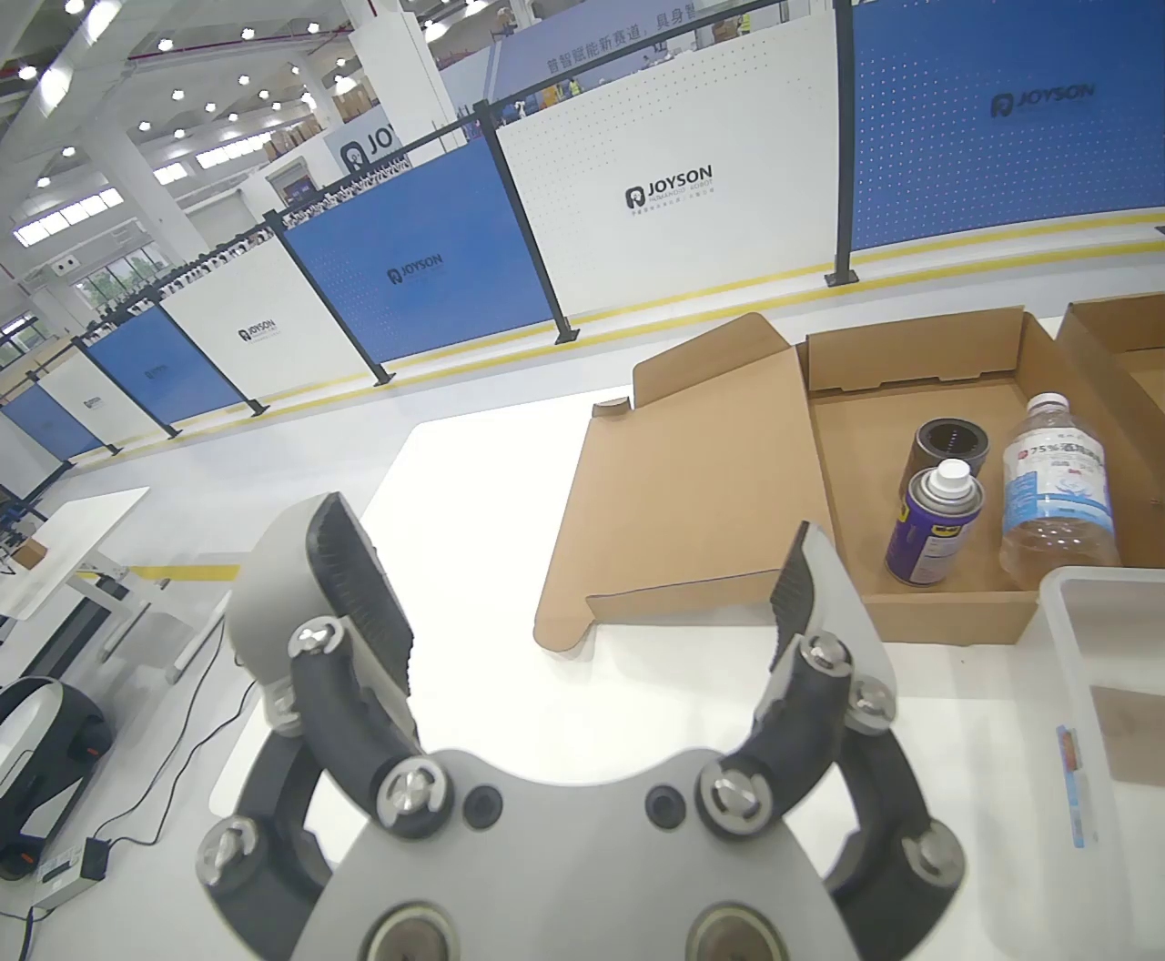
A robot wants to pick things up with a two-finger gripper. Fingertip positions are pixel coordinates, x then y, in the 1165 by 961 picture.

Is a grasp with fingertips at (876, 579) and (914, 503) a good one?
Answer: No

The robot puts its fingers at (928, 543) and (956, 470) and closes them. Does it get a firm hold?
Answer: Yes

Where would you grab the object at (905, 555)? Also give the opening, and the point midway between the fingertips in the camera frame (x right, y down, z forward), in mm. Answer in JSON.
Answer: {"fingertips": [[889, 496], [994, 521]], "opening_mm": 62, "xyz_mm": [246, 5, 283]}

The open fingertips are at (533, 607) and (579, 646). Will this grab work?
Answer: No

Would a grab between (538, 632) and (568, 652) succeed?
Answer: No

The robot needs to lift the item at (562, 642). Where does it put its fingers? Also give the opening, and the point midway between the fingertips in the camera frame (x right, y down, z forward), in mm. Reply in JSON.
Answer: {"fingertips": [[526, 628], [582, 657]], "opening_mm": 81, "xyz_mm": [-21, 130, 399]}

